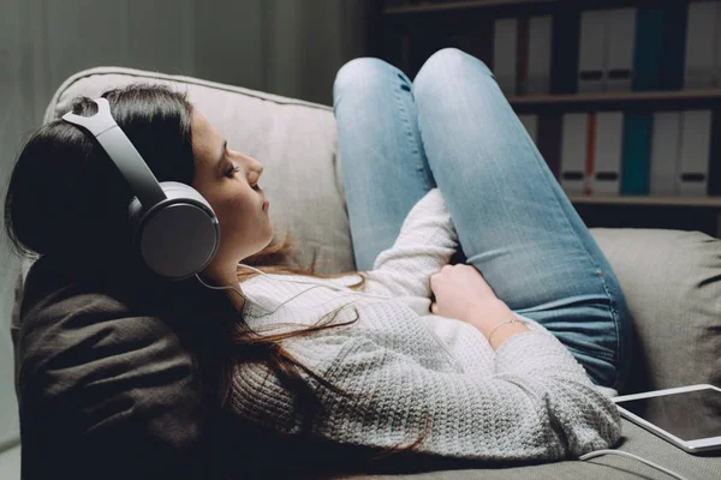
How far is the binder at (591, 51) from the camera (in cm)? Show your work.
Opposite edges: (592, 11), (591, 91)
True span ≈ 25.2 cm
Span in the image = √((592 − 591)² + (91 − 11)²) = 80 px
Focal length ≈ 580 px
Distance = focal length × true span / span in the image = 580 × 25.2 / 80 = 182.7 cm
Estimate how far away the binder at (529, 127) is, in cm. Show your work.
Opposite edges: (533, 114), (533, 141)
True span ≈ 9.0 cm
Span in the image = 141 − 114 = 27 px
Distance = focal length × true span / span in the image = 580 × 9.0 / 27 = 193.3 cm
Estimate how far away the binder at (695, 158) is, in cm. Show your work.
Opposite edges: (696, 110), (692, 195)
True span ≈ 25.8 cm
Span in the image = √((696 − 692)² + (195 − 110)²) = 85 px
Distance = focal length × true span / span in the image = 580 × 25.8 / 85 = 176.0 cm
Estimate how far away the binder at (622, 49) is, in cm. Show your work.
Opposite edges: (622, 8), (619, 90)
True span ≈ 25.4 cm
Span in the image = √((622 − 619)² + (90 − 8)²) = 82 px
Distance = focal length × true span / span in the image = 580 × 25.4 / 82 = 179.7 cm
